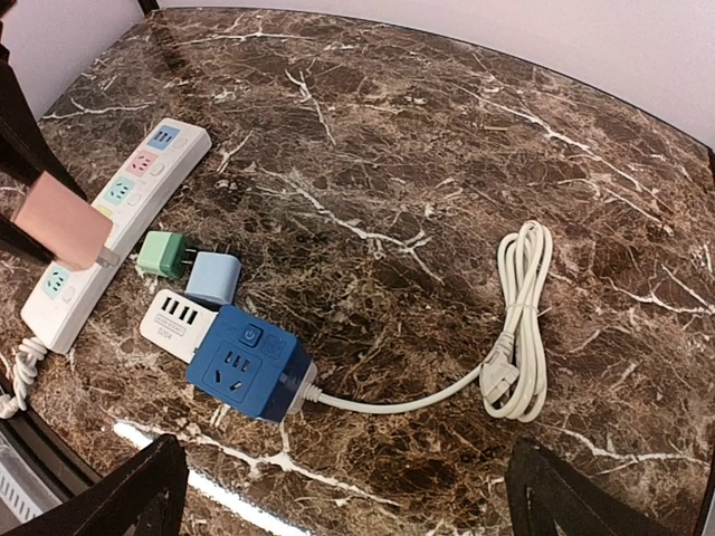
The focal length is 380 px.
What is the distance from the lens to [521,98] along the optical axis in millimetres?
436

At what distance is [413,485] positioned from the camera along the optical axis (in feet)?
0.882

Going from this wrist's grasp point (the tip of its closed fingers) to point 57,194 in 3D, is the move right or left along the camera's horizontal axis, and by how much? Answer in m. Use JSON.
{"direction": "left", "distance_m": 0.123}

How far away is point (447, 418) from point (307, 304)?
0.512 feet

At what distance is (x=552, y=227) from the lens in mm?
356

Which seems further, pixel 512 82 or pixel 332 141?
pixel 512 82

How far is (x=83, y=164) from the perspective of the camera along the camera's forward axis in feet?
1.465

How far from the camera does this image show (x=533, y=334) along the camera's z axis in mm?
276

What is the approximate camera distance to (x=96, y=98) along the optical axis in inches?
20.23

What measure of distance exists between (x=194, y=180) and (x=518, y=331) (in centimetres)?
37.1

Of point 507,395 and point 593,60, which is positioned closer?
point 507,395

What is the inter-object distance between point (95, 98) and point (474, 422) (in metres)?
0.718

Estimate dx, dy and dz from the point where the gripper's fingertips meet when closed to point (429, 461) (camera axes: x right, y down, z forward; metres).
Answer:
(0.066, 0.102, 0.182)

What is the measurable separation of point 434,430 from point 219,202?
12.16 inches

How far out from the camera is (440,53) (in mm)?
482

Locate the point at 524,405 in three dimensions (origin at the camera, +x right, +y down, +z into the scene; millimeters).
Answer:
(132, 102, 251)

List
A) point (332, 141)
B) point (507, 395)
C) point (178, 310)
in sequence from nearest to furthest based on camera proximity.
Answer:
point (507, 395), point (178, 310), point (332, 141)

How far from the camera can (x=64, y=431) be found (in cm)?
29.5

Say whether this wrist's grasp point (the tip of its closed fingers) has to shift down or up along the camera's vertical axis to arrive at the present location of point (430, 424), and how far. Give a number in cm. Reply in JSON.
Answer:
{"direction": "down", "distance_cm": 7.5}

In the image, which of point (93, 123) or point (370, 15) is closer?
point (93, 123)

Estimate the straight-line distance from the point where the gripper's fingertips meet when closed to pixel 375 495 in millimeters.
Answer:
217

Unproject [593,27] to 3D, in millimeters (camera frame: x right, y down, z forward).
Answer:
(353, -345, 393)

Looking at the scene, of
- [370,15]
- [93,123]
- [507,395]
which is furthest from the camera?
[370,15]

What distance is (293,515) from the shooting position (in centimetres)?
26.3

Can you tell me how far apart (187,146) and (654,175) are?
581 mm

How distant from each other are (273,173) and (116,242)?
0.185 metres

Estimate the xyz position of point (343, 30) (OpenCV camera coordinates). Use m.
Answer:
(-0.005, -0.373, 0.521)
